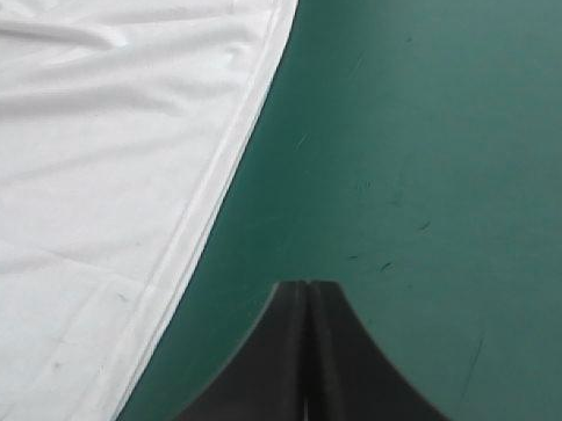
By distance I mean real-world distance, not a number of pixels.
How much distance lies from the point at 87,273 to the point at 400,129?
8.33 inches

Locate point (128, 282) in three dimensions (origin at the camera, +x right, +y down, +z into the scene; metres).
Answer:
(-0.089, 0.042, 0.343)

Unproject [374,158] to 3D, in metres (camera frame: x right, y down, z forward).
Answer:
(0.058, -0.033, 0.355)

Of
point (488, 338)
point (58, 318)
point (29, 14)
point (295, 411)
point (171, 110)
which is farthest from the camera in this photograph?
point (29, 14)

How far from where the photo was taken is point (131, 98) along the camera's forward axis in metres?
0.427

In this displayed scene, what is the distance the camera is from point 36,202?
388 millimetres

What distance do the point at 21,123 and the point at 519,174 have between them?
350 mm

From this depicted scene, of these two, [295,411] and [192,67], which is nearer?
[295,411]

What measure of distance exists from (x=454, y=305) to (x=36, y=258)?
0.250 metres

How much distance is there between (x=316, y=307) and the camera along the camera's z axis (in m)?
0.105

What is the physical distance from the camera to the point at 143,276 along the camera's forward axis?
34.3 cm

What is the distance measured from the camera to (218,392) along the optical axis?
0.080 meters

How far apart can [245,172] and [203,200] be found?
0.105 feet

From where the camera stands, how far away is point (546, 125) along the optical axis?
33.9 cm

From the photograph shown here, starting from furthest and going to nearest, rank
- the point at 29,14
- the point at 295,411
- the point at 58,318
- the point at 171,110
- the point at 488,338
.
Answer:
the point at 29,14 > the point at 171,110 > the point at 58,318 > the point at 488,338 > the point at 295,411

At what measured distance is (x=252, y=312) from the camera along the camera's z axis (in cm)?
31.6

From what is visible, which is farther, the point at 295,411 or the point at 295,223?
the point at 295,223

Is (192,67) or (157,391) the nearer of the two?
(157,391)

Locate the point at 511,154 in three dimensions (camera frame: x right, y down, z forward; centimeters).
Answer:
(13.6, -3.3, 33.4)

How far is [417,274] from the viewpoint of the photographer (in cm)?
30.8

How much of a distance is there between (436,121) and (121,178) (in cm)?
21.0

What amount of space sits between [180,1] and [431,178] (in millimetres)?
277

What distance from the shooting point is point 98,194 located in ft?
1.253
